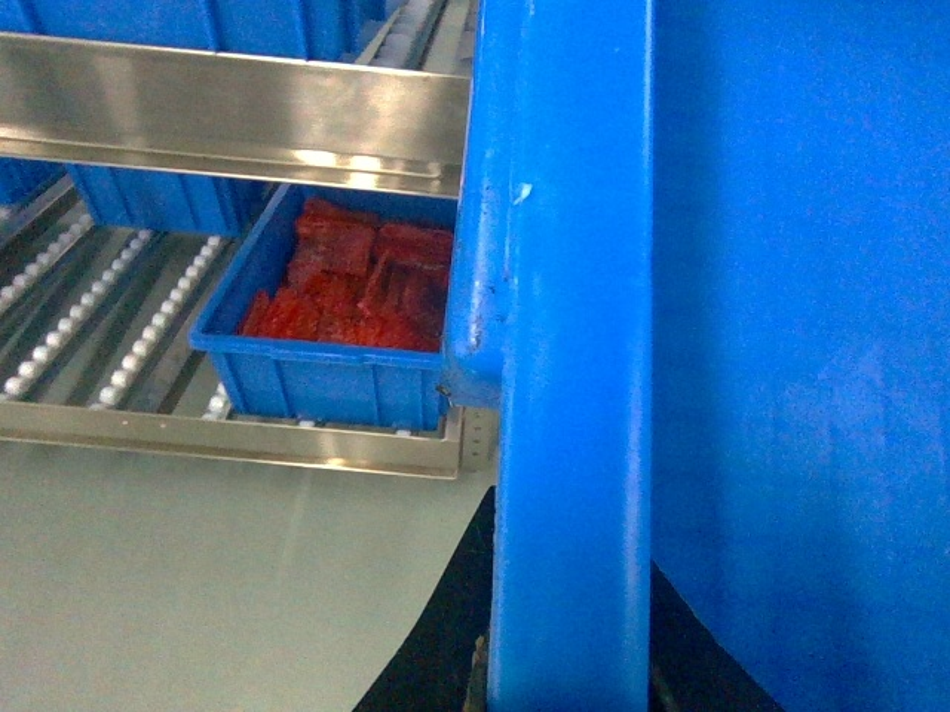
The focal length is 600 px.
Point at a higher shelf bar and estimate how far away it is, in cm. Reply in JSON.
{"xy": [224, 111], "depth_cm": 44.7}
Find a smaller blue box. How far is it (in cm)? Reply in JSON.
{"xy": [334, 319], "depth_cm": 98.0}
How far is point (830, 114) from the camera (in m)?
0.243
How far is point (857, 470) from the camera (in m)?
0.217
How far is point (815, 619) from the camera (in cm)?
20.2
